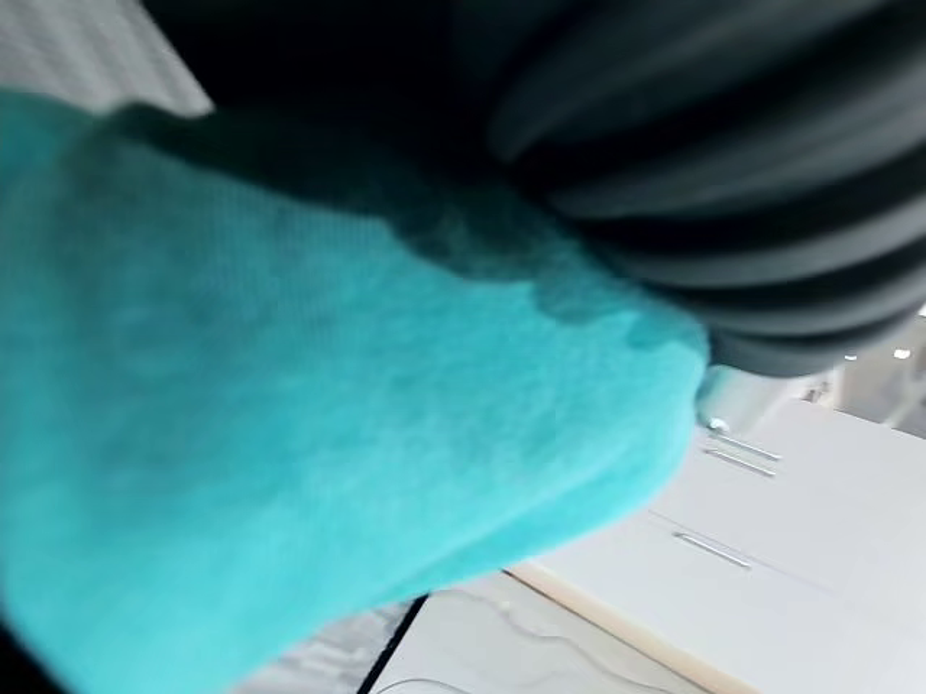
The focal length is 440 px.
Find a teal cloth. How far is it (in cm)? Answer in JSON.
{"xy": [320, 382], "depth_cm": 6.6}
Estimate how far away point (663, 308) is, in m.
0.081
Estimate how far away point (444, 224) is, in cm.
6.8
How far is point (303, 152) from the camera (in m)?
0.061
